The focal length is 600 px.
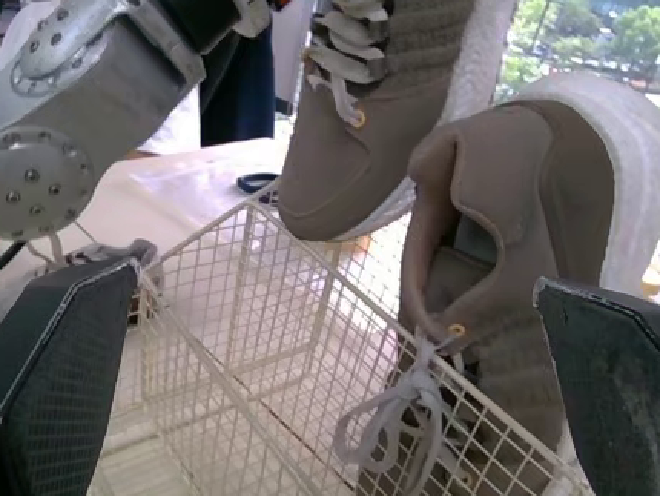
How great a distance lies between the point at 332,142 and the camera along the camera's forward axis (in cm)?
27.1

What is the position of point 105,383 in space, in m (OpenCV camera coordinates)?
(-0.033, 0.020, 0.086)

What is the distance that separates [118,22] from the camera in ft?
0.72

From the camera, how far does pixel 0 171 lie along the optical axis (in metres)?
0.22

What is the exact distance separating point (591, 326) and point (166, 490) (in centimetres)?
34.6

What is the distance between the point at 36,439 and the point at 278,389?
0.40 m

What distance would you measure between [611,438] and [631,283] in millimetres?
182

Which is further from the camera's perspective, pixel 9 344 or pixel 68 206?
pixel 68 206

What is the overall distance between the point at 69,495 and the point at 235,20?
0.690ft

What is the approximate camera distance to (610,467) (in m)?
0.08

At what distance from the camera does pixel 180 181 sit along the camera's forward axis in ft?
2.46

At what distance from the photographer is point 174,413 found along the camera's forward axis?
41.8 centimetres

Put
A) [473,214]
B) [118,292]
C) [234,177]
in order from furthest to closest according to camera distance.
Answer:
1. [234,177]
2. [473,214]
3. [118,292]

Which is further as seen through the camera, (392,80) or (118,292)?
(392,80)

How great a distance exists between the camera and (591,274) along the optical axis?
230 mm

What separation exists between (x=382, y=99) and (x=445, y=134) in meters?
0.05

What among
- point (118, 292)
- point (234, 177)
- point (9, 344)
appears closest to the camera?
point (9, 344)

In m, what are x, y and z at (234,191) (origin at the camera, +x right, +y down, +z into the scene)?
(-0.121, -0.071, 0.746)

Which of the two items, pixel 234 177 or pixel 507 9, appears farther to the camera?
pixel 234 177

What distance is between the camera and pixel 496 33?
0.24 metres

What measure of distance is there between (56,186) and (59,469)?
193 millimetres

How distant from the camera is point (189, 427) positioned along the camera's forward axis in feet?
1.36

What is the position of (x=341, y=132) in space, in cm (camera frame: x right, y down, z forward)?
(0.4, -5.1, 26.8)
